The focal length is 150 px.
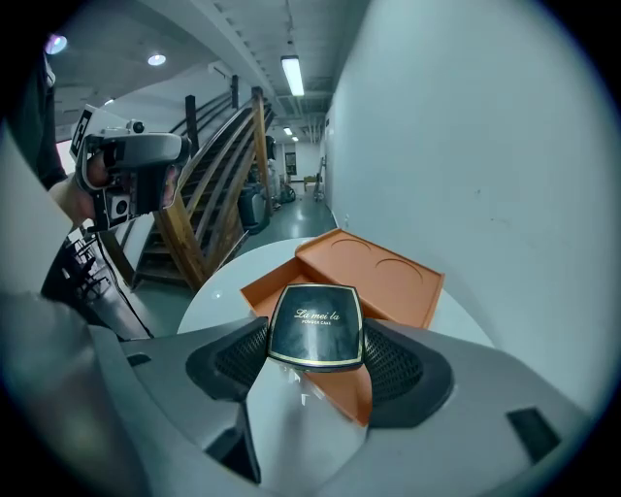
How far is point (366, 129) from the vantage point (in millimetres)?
793

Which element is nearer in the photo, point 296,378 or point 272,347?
point 272,347

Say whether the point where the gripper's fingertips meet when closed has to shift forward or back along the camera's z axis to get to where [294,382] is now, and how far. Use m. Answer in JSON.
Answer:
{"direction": "forward", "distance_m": 0.047}

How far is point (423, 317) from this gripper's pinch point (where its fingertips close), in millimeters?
160

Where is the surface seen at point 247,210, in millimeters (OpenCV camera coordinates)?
(-894, -544, 1954)

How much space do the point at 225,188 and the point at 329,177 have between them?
77.07 inches

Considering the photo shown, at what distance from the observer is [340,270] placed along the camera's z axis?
24.1cm

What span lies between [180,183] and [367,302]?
3.991 feet

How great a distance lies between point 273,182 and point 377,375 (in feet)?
10.990

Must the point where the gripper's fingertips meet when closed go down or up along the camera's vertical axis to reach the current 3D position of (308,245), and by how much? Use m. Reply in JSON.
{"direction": "up", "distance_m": 0.060}

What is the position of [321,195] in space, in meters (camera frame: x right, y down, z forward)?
(0.285, -1.397, 3.739)

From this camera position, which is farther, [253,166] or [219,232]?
[253,166]

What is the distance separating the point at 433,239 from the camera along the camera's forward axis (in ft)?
1.174

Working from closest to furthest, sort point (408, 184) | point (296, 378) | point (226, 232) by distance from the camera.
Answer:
point (296, 378), point (408, 184), point (226, 232)

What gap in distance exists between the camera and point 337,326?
83mm

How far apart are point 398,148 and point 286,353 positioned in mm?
742

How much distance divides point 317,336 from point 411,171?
60.1 centimetres

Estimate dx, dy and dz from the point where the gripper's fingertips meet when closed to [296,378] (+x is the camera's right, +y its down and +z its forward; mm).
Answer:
(-12, 121, 52)

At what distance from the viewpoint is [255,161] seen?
2.426 meters

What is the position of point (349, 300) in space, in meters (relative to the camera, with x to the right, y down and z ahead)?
(0.027, 0.036, 0.096)

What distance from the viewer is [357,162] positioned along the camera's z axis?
106.5 cm

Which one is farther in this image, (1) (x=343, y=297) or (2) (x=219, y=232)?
(2) (x=219, y=232)

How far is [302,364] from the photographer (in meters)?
0.069

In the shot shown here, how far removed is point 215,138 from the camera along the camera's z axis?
1.039 meters

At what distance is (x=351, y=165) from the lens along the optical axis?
1.235 metres

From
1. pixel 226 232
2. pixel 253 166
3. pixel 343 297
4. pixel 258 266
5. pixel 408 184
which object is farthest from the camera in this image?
pixel 253 166

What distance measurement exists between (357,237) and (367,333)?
0.877 feet
